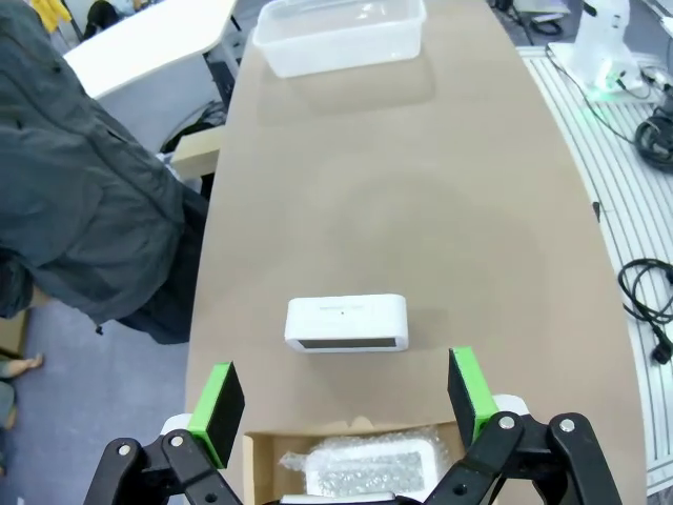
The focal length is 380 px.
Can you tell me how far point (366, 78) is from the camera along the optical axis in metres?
0.67

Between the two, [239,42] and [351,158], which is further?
[239,42]

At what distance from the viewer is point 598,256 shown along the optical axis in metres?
0.44

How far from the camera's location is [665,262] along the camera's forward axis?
20.56 inches

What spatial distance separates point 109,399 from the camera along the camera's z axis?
4.894 feet

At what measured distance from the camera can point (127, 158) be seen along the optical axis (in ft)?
1.94

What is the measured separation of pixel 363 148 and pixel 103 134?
443mm

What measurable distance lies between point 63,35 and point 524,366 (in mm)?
5077

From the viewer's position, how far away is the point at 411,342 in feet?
1.47

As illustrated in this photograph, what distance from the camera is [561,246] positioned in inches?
18.19

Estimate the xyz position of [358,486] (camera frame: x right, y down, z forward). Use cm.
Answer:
(1.8, 22.4, 33.0)

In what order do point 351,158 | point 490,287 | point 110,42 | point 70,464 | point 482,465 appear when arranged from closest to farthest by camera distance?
point 482,465 < point 490,287 < point 351,158 < point 110,42 < point 70,464

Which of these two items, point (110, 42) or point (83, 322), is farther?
point (83, 322)

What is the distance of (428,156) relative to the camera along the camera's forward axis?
564 mm

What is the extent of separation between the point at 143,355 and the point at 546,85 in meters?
1.83

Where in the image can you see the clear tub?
(339, 43)

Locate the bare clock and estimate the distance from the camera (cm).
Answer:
(346, 323), 40.0 cm

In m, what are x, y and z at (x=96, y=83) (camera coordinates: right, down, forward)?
(-0.770, -0.552, 0.946)

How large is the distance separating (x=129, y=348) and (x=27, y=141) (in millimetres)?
1435
